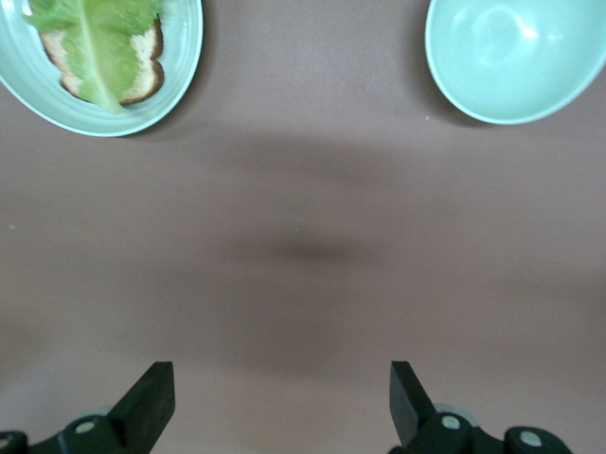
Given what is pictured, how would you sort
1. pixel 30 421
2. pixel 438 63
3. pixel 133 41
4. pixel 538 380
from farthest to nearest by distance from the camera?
pixel 30 421 > pixel 538 380 > pixel 133 41 > pixel 438 63

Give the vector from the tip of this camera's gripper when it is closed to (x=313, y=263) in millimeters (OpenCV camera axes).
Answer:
(19, -28, 220)

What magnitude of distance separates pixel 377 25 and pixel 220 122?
16.3 cm

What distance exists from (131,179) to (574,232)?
0.444 m

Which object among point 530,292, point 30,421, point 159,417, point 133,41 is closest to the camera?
point 159,417

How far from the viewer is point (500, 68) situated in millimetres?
305

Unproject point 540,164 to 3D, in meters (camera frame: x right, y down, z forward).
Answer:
(0.218, -0.063, 0.339)

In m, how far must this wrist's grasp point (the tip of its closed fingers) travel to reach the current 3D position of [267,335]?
0.263

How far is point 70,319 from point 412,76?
456 millimetres

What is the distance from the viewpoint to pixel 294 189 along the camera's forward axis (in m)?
0.360

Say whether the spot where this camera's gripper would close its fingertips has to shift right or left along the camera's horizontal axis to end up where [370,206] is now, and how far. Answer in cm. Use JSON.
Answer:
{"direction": "right", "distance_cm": 7.4}

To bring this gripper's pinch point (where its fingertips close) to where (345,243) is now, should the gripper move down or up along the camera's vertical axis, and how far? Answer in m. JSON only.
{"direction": "up", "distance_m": 0.050}

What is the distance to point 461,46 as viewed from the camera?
300mm

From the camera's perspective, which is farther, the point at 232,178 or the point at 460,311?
the point at 460,311

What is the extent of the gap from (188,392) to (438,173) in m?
0.389

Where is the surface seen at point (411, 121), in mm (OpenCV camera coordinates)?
(96, -100, 333)

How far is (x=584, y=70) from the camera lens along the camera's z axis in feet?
0.901

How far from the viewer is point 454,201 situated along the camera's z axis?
355 millimetres

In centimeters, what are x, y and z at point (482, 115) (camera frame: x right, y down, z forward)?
(13.8, -9.0, 28.5)

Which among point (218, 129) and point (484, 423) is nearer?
point (218, 129)

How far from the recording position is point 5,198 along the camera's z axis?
0.383m

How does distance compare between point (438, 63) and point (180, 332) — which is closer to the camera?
point (438, 63)

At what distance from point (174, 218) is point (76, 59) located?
0.528ft

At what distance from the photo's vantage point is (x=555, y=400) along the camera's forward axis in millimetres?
426

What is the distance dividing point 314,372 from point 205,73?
341 millimetres

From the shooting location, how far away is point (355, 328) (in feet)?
1.339

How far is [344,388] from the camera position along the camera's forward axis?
1.435 feet
